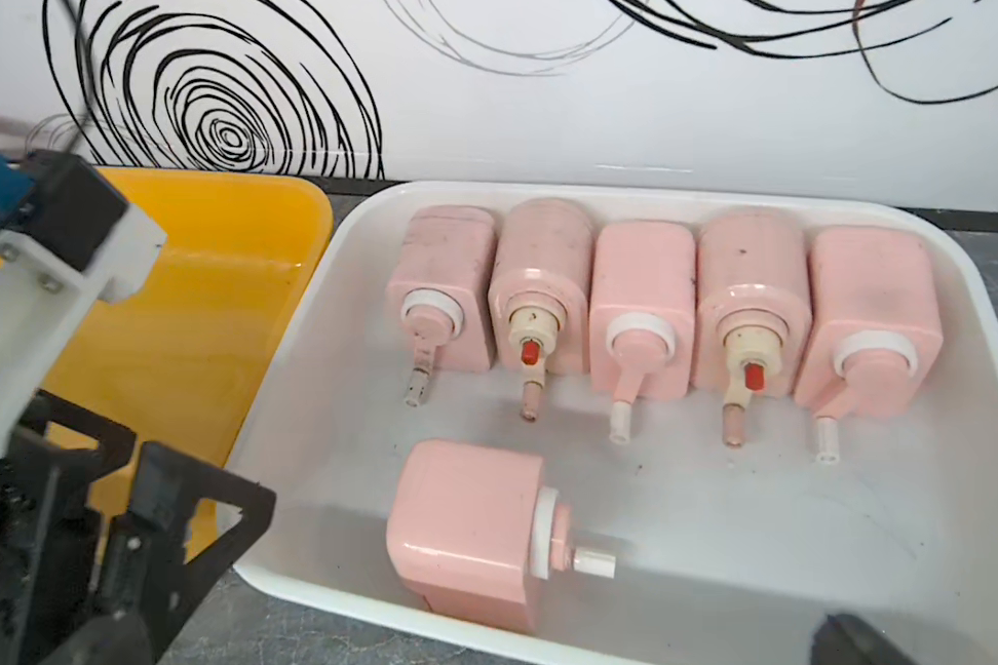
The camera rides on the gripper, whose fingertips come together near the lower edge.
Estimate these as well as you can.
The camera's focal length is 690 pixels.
The end pink sharpener near (478, 527) sits 20 cm from the gripper's fingertips.
The approach depth from the fingertips to the white storage box near (917, 536) is about 18 cm.
To line the gripper up with the white storage box near (917, 536), it needs to move 21 cm right.
